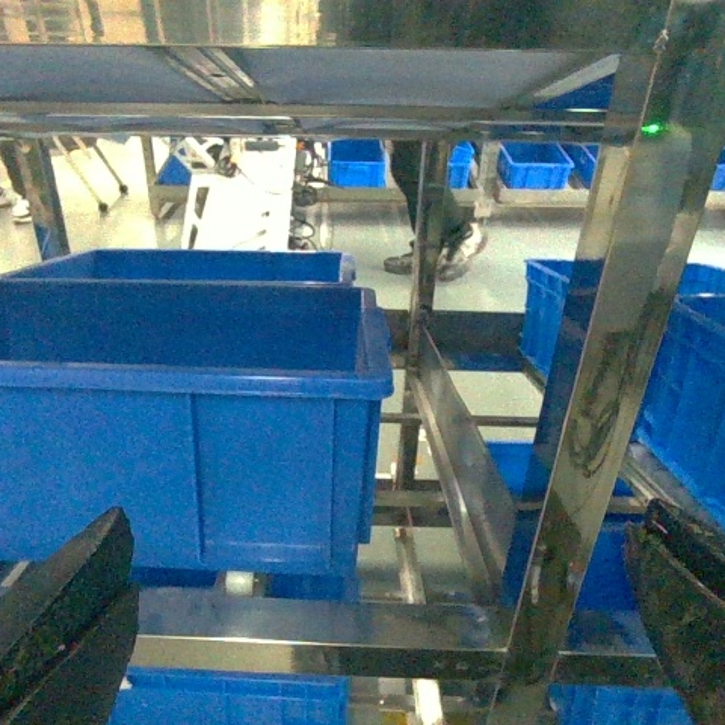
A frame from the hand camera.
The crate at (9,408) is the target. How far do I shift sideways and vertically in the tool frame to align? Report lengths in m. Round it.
left 0.24 m / down 0.17 m

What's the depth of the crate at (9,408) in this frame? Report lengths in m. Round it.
0.43 m

